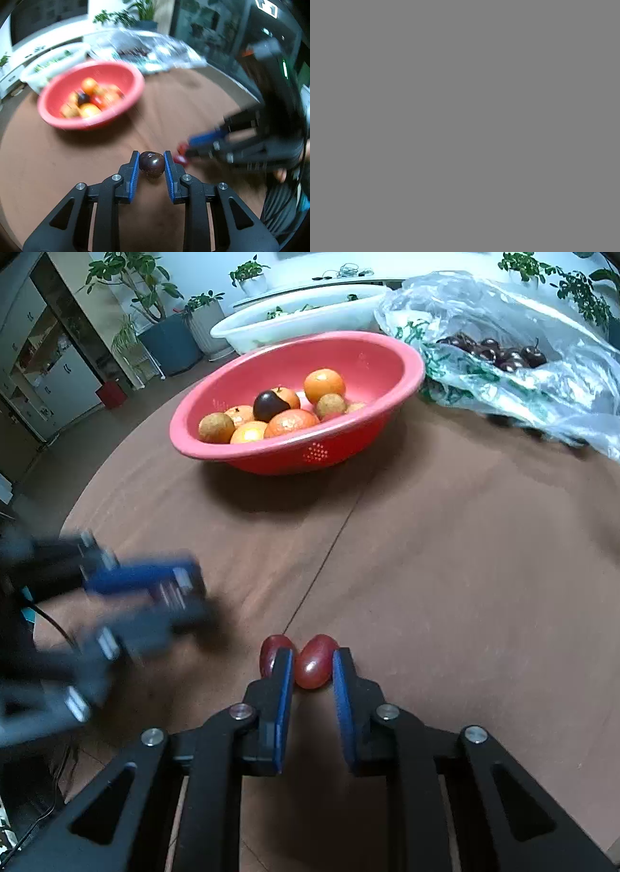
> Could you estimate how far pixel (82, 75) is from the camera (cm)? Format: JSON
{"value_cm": 22.7}
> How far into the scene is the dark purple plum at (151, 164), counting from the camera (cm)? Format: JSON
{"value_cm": 10.9}
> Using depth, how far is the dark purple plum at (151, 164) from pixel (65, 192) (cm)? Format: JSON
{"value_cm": 13.1}
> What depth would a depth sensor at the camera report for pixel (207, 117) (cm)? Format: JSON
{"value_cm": 23.5}
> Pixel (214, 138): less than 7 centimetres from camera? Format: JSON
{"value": false}
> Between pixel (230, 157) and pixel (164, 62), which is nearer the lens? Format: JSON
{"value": "pixel (230, 157)"}
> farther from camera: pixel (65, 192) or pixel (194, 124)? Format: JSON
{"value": "pixel (194, 124)"}
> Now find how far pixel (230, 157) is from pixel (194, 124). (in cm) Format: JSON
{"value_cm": 13.0}
